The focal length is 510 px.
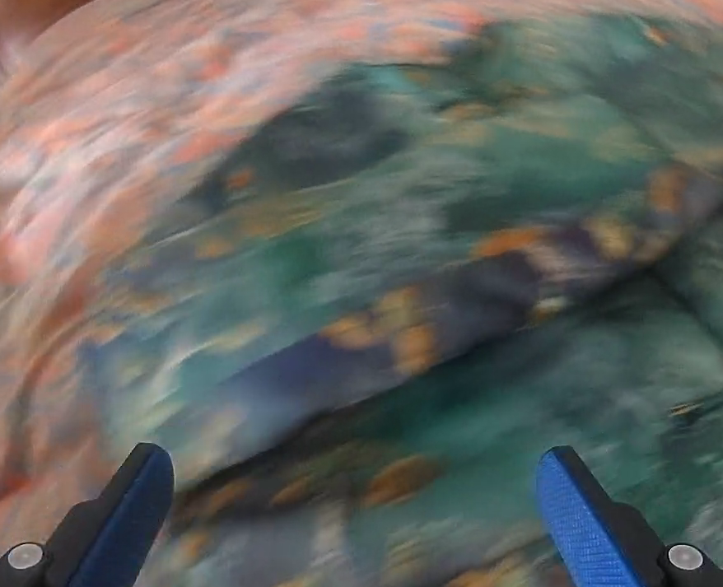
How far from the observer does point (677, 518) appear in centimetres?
13.6

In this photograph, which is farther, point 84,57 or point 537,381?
point 84,57

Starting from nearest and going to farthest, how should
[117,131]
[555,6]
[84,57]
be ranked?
[555,6] → [117,131] → [84,57]

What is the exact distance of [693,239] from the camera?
8.58 inches

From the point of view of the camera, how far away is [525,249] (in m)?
0.20

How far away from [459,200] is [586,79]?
8.88 inches

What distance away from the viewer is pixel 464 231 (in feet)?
0.70

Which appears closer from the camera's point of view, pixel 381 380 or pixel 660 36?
pixel 381 380

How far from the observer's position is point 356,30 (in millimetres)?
558

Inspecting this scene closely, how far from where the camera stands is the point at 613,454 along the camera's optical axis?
0.16 metres

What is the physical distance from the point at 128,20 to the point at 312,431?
1.34 metres

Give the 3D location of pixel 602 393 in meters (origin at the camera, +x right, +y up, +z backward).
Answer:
(0.095, -0.039, -0.181)

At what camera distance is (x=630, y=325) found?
20.0cm

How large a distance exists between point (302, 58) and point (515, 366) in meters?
0.46

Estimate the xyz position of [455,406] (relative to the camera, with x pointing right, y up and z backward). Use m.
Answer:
(0.038, -0.046, -0.200)

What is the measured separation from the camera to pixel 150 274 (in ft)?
0.90

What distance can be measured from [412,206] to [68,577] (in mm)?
208

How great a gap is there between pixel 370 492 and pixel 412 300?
7.6cm

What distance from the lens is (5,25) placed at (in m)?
1.30

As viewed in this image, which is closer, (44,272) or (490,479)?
(490,479)

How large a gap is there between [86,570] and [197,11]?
4.177ft

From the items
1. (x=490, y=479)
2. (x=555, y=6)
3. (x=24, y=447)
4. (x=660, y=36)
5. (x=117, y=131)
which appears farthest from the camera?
(x=117, y=131)

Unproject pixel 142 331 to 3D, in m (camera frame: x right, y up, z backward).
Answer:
(-0.114, -0.019, -0.247)
